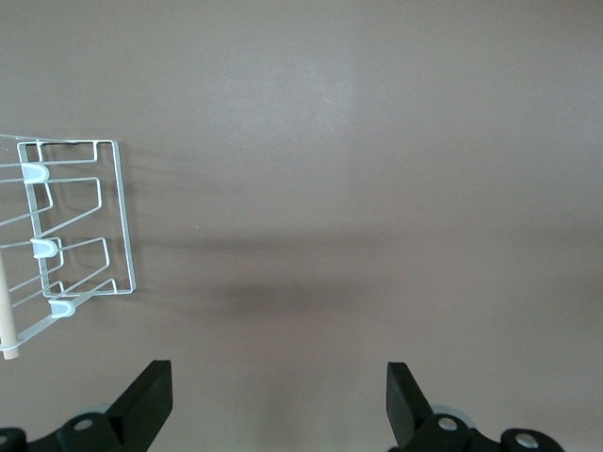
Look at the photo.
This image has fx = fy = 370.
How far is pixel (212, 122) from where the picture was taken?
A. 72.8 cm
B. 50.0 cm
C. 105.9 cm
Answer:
B. 50.0 cm
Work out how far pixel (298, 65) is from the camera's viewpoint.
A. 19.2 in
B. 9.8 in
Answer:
A. 19.2 in
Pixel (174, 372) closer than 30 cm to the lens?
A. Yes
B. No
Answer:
B. No
